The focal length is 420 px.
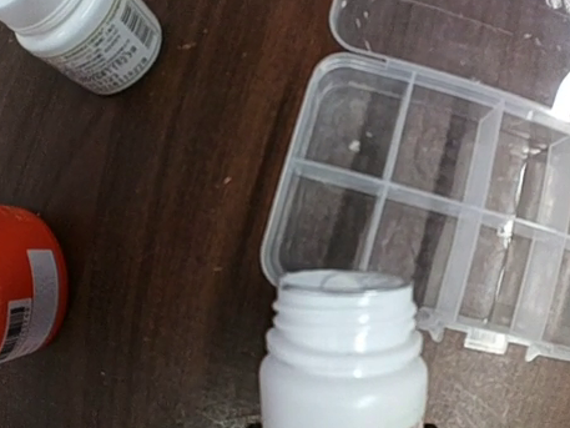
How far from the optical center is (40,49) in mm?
96

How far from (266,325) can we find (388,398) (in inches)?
2.52

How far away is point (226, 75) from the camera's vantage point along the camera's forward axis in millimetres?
129

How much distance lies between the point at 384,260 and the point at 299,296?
0.056 m

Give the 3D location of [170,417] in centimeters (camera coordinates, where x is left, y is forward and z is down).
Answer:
(3.9, 12.4, 6.6)

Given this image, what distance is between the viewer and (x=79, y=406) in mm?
129

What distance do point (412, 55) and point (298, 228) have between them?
2.54 inches

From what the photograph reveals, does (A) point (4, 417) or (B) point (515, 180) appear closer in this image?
(B) point (515, 180)

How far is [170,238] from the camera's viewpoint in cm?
12.8

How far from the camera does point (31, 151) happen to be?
0.138 metres

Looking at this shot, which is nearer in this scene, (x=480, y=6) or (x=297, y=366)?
(x=297, y=366)

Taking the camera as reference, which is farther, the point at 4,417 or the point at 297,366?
the point at 4,417

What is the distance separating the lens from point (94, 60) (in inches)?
4.30

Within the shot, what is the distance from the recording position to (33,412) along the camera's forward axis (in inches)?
5.18

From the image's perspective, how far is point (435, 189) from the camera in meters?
0.117

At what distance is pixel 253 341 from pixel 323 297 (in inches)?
2.52

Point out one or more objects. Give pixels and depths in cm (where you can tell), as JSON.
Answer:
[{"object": "clear pill box", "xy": [488, 217]}, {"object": "uncapped white bottle", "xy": [344, 402], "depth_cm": 6.1}]

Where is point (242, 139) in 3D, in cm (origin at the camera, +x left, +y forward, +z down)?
(1.3, 12.7, -2.3)
